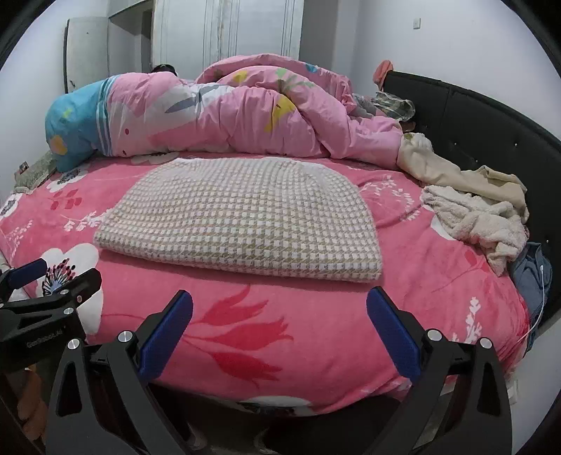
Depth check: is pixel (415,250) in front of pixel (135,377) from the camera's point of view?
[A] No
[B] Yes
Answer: A
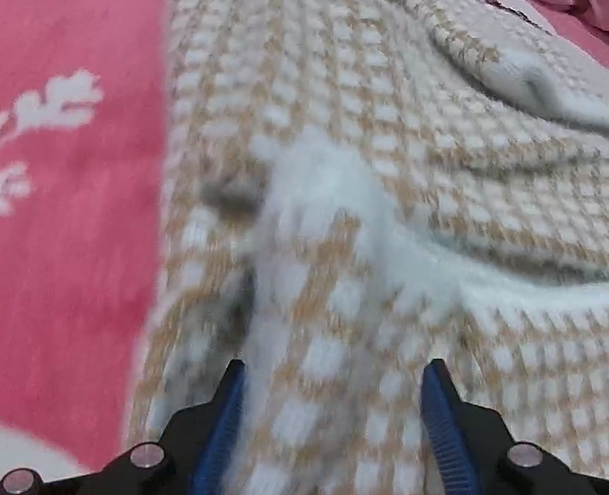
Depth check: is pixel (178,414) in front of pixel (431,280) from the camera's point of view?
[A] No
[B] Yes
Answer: B
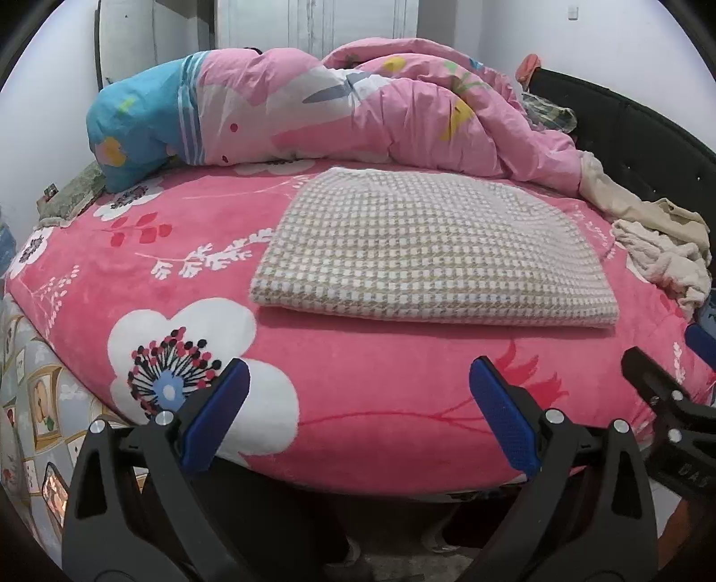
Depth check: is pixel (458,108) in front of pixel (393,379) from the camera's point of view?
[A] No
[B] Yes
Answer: A
